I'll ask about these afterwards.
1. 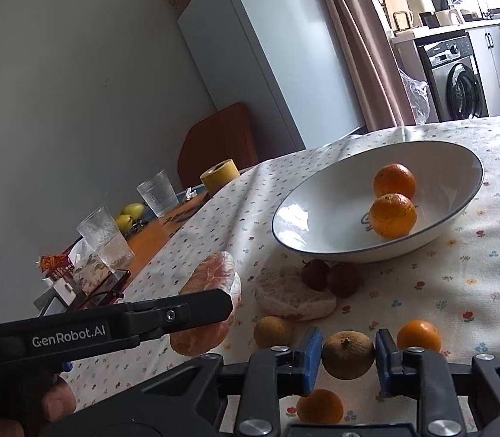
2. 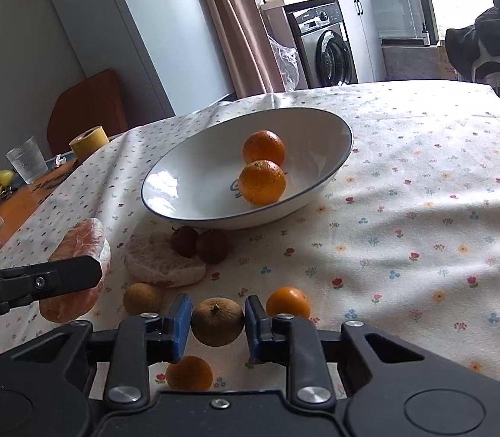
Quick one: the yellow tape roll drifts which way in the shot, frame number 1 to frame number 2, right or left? Left
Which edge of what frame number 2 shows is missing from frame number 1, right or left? Right
